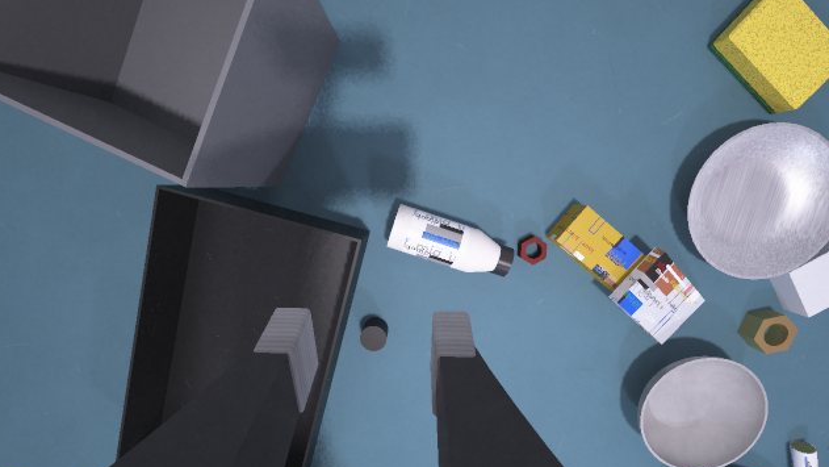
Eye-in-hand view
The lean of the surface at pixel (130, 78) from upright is 90 deg.
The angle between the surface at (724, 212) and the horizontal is 0 deg.
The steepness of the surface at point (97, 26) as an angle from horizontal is 90 deg.
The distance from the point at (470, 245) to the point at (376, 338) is 13.6 centimetres.
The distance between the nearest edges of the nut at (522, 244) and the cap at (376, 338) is 15.7 centimetres.
